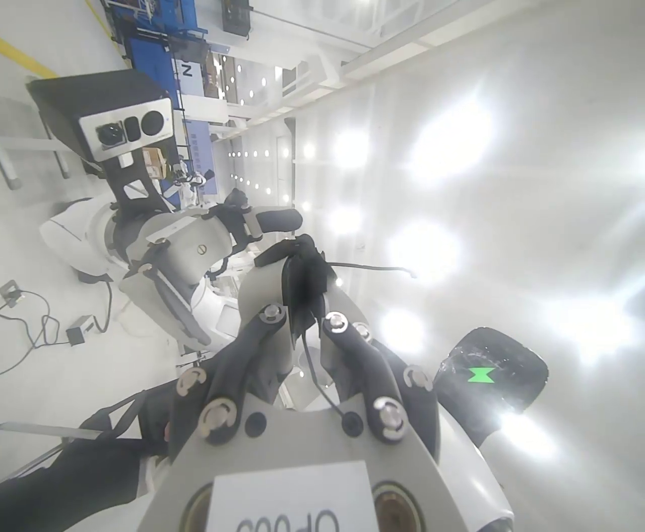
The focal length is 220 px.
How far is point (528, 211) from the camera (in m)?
2.754
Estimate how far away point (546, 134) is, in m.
2.524
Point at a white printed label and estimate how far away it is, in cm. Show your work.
Location: (330, 497)
Edges: (211, 496), (372, 496)
Size in pixels = 372 − 211 = 161 px
Real size ≈ 3.4 cm
Depth = focal length × real size / size in pixels = 220 × 3.4 / 161 = 4.6 cm
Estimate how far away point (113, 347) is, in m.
2.191
